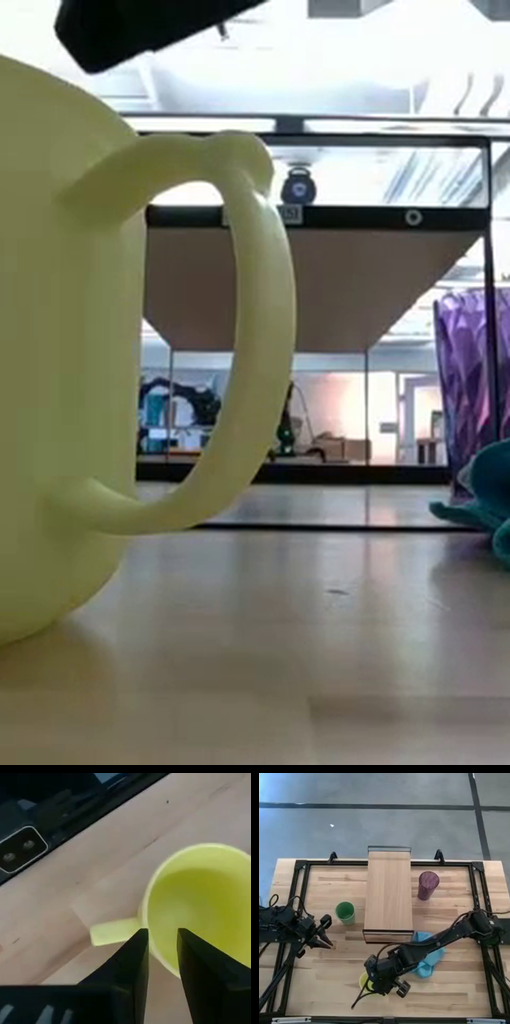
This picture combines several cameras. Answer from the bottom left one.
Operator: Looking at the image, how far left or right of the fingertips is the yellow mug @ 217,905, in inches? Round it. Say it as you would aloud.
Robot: Two inches to the right.
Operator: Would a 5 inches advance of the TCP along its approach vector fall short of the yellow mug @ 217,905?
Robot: No.
